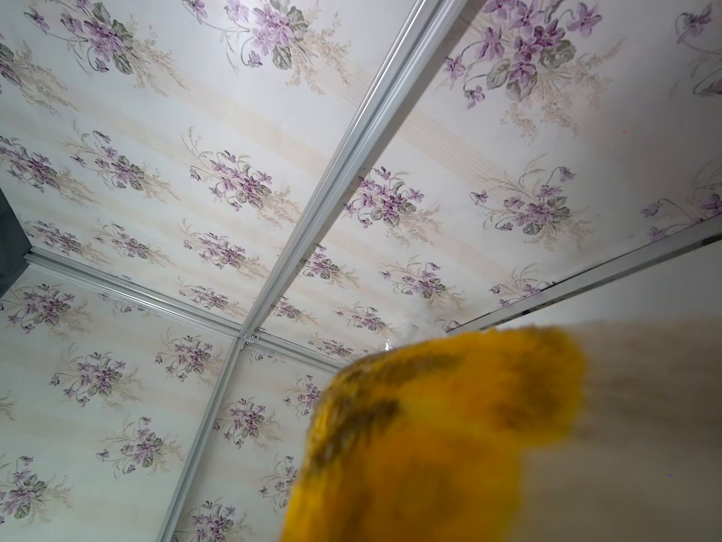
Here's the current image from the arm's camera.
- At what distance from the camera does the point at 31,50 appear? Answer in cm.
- Somewhere near 36.0 cm.
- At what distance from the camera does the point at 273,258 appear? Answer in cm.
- Somewhere near 62.3 cm.
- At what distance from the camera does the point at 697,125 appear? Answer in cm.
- Somewhere near 32.2 cm.
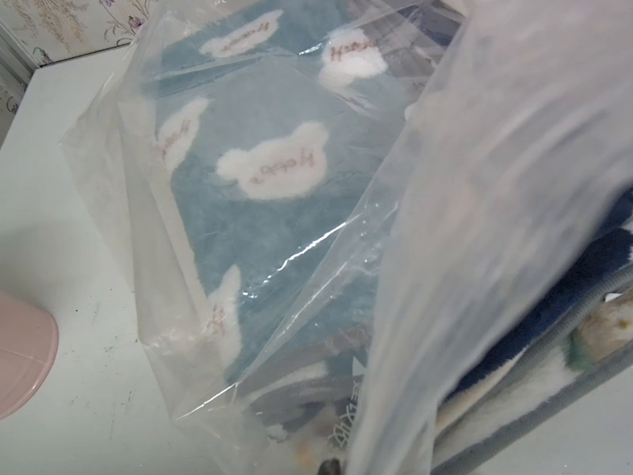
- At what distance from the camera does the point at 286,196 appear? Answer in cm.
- Somewhere near 23.0 cm.
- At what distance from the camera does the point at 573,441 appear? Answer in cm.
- Somewhere near 20.7 cm.
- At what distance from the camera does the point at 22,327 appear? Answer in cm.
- Somewhere near 30.9 cm.
